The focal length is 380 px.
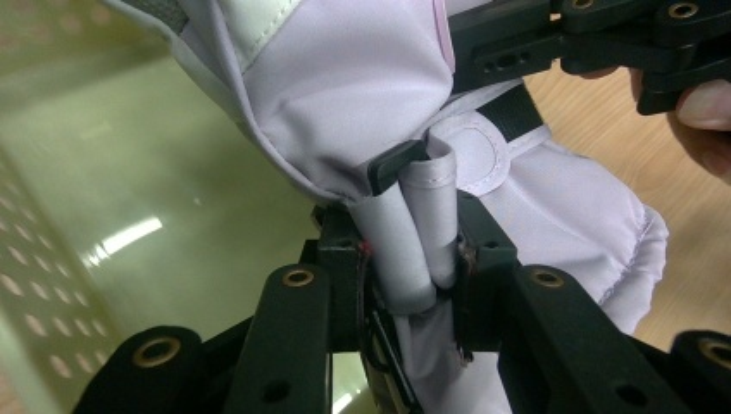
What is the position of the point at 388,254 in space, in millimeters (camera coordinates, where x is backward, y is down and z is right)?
(-80, 10, 5)

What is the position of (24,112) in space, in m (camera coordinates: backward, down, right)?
(-0.191, -0.048, -0.175)

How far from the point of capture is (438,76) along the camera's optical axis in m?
0.082

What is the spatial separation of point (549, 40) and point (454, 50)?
0.079 ft

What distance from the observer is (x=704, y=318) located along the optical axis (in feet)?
0.925

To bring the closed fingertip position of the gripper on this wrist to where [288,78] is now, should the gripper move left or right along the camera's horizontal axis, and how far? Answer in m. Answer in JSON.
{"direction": "left", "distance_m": 0.024}

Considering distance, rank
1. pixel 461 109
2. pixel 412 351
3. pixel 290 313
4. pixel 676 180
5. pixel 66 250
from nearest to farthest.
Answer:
pixel 290 313, pixel 412 351, pixel 461 109, pixel 66 250, pixel 676 180

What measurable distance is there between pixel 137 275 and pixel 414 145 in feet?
0.550

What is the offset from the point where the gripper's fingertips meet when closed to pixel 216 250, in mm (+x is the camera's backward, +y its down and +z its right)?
(-83, 15, -88)

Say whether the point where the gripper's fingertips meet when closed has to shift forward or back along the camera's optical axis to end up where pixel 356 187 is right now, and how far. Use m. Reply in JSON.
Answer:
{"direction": "back", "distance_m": 0.034}

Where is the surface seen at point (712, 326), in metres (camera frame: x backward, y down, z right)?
(-0.282, 0.091, 0.263)

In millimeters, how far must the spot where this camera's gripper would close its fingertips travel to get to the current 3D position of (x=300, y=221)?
110

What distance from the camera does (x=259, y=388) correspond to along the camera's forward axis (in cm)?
4.8

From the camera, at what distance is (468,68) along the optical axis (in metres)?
0.097

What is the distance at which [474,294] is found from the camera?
0.076 metres

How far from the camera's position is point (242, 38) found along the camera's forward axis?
63 millimetres

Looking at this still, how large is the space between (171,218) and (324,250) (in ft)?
0.494

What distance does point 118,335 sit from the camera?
16.8cm

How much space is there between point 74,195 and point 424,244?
190mm

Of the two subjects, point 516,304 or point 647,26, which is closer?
point 516,304

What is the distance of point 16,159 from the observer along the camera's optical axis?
0.182 meters

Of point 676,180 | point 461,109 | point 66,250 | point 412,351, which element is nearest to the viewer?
point 412,351

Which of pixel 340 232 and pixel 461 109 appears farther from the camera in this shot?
pixel 461 109

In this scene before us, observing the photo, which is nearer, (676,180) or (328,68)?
(328,68)

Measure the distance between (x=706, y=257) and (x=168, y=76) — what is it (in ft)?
1.386

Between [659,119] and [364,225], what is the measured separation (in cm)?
39.7

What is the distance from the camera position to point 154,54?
0.726 feet
